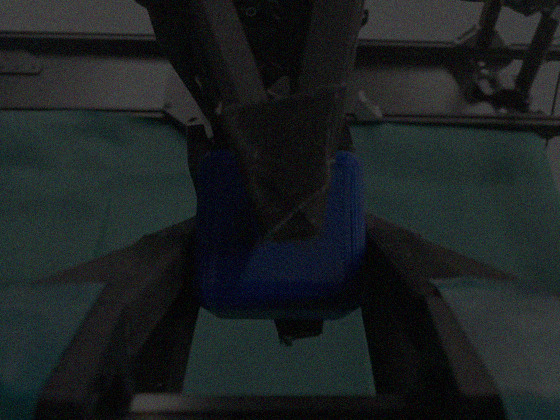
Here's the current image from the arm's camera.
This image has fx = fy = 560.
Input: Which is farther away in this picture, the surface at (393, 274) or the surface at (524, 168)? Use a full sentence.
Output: Measured from the camera, the farther of the surface at (393, 274) and the surface at (524, 168) is the surface at (524, 168).
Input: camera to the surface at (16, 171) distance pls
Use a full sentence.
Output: From where the picture was taken, the surface at (16, 171) is about 577 mm away.
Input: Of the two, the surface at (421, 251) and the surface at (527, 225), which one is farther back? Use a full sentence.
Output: Given the surface at (421, 251) and the surface at (527, 225), the farther one from the lens is the surface at (527, 225).
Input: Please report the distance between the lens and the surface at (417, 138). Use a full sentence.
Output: Measured from the camera, the surface at (417, 138) is 622 mm away.
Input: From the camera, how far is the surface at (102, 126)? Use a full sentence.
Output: The surface at (102, 126) appears at a camera distance of 620 mm.
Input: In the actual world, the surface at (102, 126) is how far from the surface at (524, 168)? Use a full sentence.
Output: The real-world distance between the surface at (102, 126) and the surface at (524, 168) is approximately 465 mm.
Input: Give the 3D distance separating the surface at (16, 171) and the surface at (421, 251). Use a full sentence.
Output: A string stretched from the surface at (16, 171) to the surface at (421, 251) would measure 543 mm.
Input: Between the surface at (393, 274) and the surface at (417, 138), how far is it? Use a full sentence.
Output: The Euclidean distance from the surface at (417, 138) to the surface at (393, 274) measures 528 mm.
